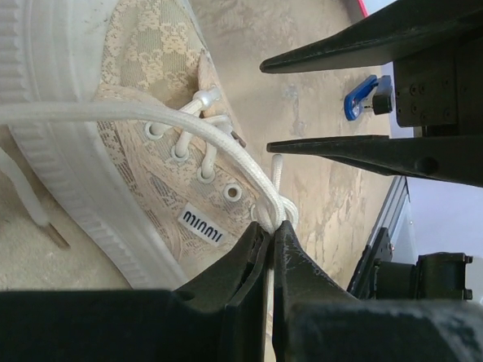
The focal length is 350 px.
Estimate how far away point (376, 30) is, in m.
0.15
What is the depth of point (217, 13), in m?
0.27
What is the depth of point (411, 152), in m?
0.15
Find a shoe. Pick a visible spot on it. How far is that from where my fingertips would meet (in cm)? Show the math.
Where the fingertips would meet: pixel (272, 229), depth ≈ 14.8 cm
Shoe: pixel (114, 108), depth ≈ 12.2 cm
Ahead = object depth - fingertip depth = 12.2 - 14.8 = -2.6 cm
Right of the fingertips ≈ -5.4 cm
Down from the fingertips ≈ -4.6 cm
Straight-line distance = sqrt(ahead^2 + right^2 + down^2) = sqrt((-2.6)^2 + (-5.4)^2 + (-4.6)^2) = 7.6 cm
